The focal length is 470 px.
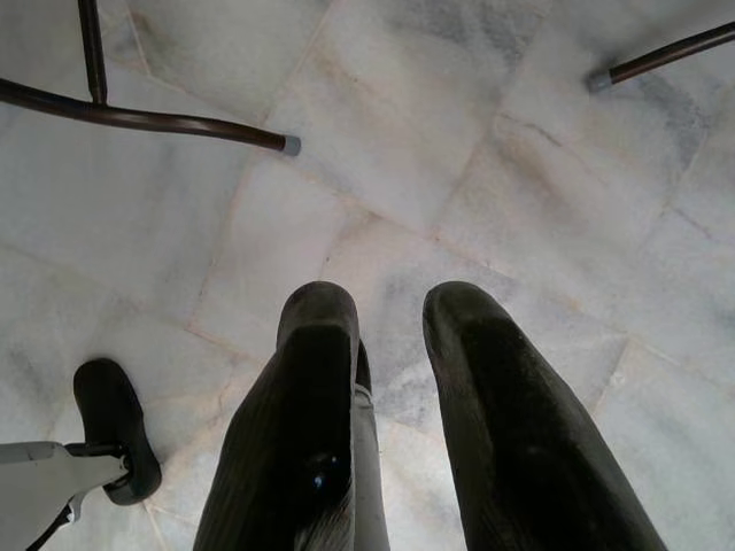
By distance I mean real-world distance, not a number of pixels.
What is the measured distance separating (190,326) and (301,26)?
0.450m

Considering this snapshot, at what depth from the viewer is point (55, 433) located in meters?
0.644

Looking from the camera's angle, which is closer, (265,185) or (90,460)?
(90,460)

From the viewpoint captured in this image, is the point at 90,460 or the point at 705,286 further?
the point at 705,286

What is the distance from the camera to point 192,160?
64.8cm

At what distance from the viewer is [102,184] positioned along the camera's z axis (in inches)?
25.44

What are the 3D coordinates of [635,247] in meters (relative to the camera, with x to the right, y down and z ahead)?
(0.389, -0.039, 0.659)

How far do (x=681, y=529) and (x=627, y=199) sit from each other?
1.596 ft

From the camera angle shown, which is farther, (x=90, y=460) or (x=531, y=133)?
(x=531, y=133)

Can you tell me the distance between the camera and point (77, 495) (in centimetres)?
51.3

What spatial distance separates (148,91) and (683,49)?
71.7 centimetres

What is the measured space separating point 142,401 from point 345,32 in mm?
590

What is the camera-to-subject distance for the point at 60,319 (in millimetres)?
645

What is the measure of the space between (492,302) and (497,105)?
63.9cm

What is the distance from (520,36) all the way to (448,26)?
0.104 metres

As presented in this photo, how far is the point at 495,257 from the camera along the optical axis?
0.654 metres

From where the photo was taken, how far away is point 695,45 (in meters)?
0.583

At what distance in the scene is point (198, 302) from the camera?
646 millimetres

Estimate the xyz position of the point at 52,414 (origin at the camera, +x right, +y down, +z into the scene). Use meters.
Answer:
(-0.432, 0.195, 0.644)

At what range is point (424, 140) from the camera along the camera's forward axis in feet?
2.140

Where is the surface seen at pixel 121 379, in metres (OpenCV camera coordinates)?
(-0.327, 0.142, 0.625)
